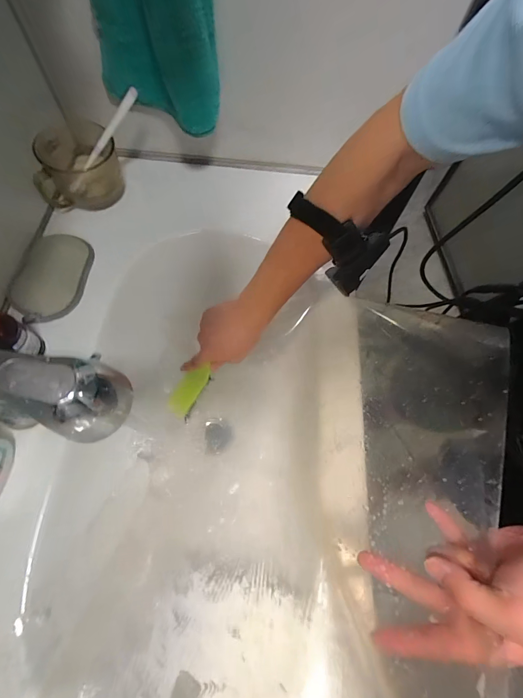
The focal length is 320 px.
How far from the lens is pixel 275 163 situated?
562 millimetres

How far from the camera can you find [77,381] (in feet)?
0.647

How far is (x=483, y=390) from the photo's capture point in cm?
28.7

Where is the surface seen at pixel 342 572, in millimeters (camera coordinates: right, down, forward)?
(75, 208, 296)

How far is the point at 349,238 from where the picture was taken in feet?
1.076

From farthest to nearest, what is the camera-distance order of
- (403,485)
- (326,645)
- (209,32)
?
(209,32) → (326,645) → (403,485)

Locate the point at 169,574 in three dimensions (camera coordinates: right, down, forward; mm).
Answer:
(-111, 271, 383)

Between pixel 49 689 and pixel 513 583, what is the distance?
0.404 metres

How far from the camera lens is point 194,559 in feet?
1.313

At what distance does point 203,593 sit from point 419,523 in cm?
26.7

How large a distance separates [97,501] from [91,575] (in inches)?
3.11

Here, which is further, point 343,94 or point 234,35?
point 343,94

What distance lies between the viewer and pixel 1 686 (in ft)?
0.959

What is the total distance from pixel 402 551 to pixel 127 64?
64.1 centimetres

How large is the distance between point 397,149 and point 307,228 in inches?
3.90

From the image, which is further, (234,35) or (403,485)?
(234,35)

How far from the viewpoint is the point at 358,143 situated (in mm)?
294

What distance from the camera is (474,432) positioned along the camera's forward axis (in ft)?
0.895

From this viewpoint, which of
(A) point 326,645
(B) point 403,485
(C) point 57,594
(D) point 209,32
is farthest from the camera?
(D) point 209,32

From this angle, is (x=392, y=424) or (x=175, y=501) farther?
(x=175, y=501)

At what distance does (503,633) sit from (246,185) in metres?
0.629

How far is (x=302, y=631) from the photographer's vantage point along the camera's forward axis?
1.056 ft

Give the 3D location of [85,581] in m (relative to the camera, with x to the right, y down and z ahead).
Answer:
(-0.198, 0.260, 0.356)
